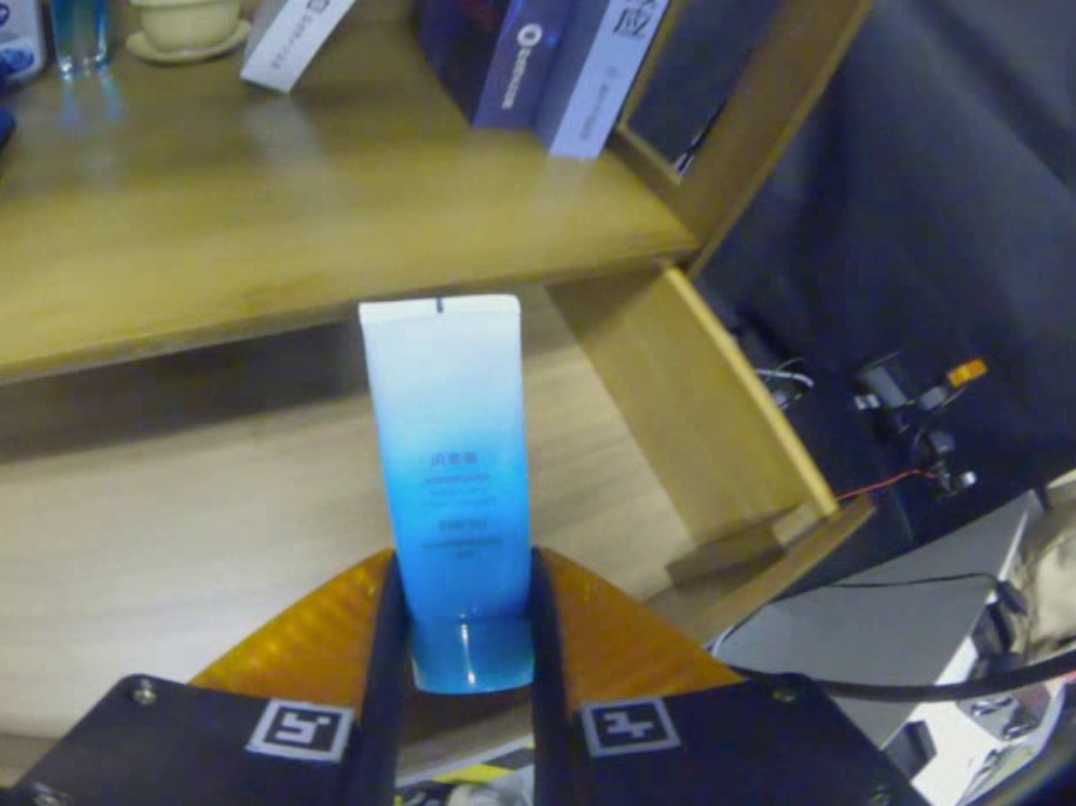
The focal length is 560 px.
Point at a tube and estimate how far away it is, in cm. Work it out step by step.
Pixel: (439, 338)
Edge pixels: (387, 500), (527, 491)
Span in pixels = √((527 - 387)² + (500 - 491)²) = 140 px
Actual span ≈ 3.4 cm
Depth = focal length · actual span / span in pixels = 560 · 3.4 / 140 = 13.6 cm
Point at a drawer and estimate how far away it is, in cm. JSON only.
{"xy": [42, 536], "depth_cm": 21.5}
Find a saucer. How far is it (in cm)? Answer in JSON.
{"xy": [150, 54], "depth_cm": 28.2}
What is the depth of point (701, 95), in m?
0.83
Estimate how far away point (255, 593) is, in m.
0.24
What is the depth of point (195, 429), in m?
0.28
